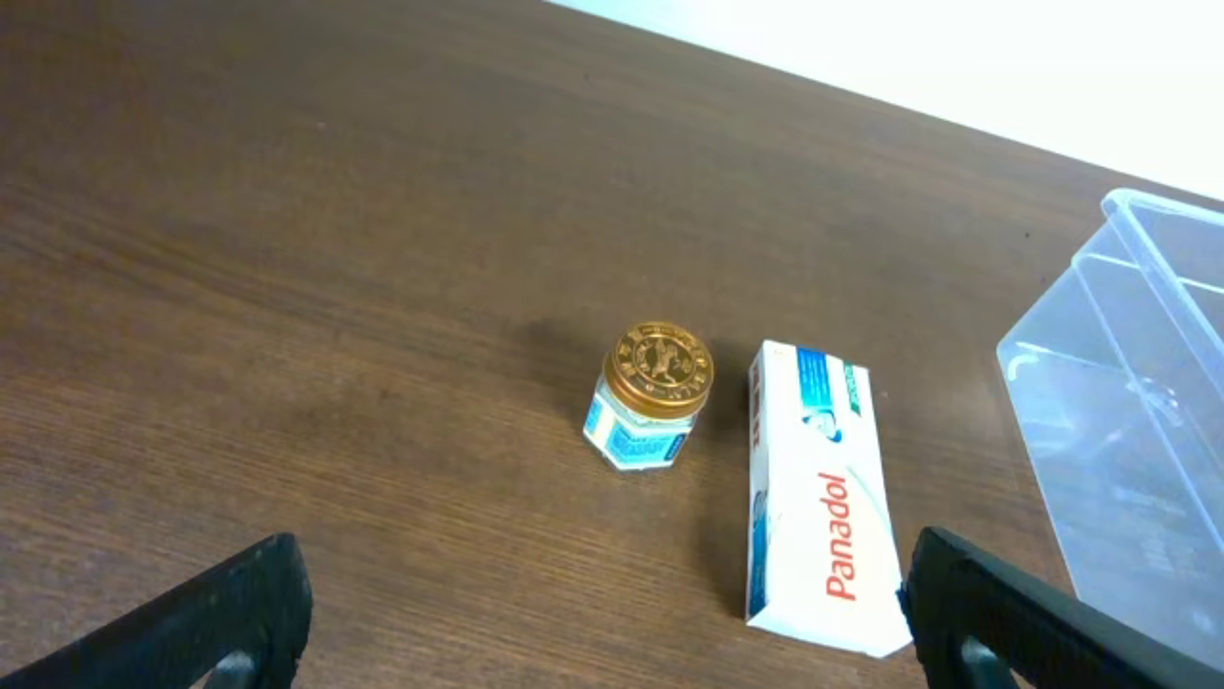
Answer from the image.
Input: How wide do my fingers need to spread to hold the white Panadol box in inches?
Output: 2.0
